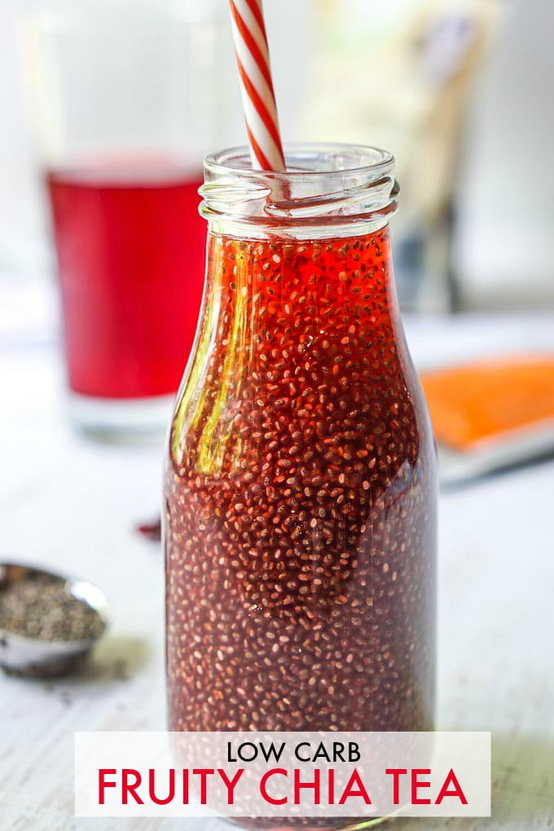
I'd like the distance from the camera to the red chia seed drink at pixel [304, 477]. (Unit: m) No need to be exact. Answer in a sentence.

I'd estimate 0.39 m.

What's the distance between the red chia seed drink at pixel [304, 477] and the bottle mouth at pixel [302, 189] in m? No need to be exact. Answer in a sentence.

It comes to 0.06 m.

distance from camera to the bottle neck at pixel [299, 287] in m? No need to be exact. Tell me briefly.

Roughly 0.39 m.

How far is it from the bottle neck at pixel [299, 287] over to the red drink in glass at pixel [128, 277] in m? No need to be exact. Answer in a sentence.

I'd say 0.26 m.

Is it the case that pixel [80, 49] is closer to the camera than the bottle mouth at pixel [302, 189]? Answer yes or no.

no

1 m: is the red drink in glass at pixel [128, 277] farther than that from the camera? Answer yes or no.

no

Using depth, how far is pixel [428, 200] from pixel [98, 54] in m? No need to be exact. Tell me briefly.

About 0.19 m.

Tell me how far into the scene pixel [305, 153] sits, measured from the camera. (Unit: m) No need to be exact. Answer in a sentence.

The camera is 0.42 m from pixel [305, 153].

